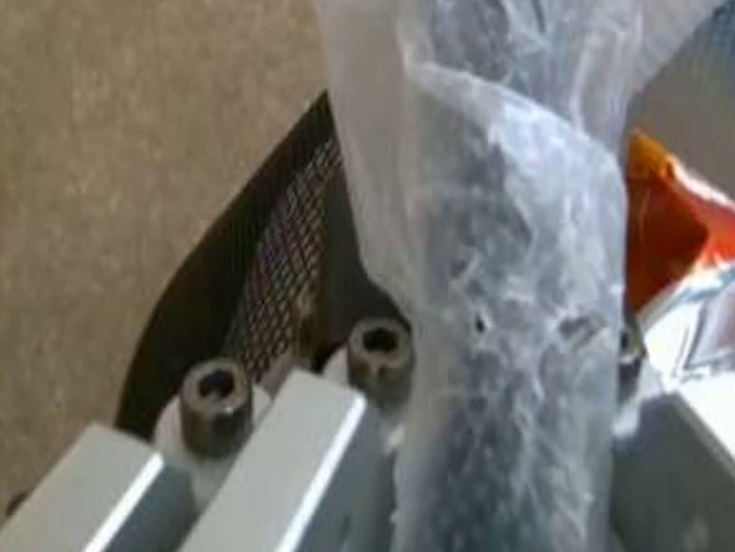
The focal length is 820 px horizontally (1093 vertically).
How far off is the spot at (123,299) from whoever took this picture in inches? Round it. Digits only.
18

The spot at (94,197) — depth in inches? Round it. Digits only.
19

40in — is the spot at (140,193) closer than that to the camera?
Yes.

Camera-to-spot at (114,54) range in inches? Round it. Digits only.
20

From this vantage point, how far off is the spot at (229,5) in inches? Round it. Digits only.
22

How far does the camera sit from the spot at (98,294) in inches? Round it. Digits only.
18

The spot at (168,170) — depth in inches? Round it. Digits only.
19

